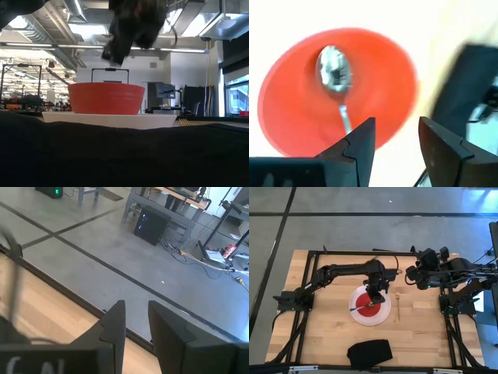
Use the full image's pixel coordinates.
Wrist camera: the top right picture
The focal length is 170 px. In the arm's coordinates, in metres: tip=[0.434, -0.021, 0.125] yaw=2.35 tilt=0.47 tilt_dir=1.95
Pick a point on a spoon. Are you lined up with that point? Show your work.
Spoon: pixel (334, 72)
Going straight down, the gripper lands at: (353, 71)
Gap right in the image ~ -0.021 m
Gap up in the image ~ 0.004 m
Image right, in the arm's axes = (cos(yaw), sin(yaw)) = (cos(2.35), sin(2.35)) = (-0.703, 0.711)
Image up, in the arm's axes = (-sin(yaw), cos(yaw)) = (-0.711, -0.703)
Move = gap right * image right + gap up * image up = -0.021 * (-0.703, 0.711) + 0.004 * (-0.711, -0.703) = (0.012, -0.018) m
New position = tip + move = (0.434, -0.021) + (0.012, -0.018) = (0.446, -0.039) m
Length of the move = sqrt(0.012**2 + (-0.018)**2) = 0.022 m
Lined up (within 0.02 m)? 0.022 >= 0.02, so no
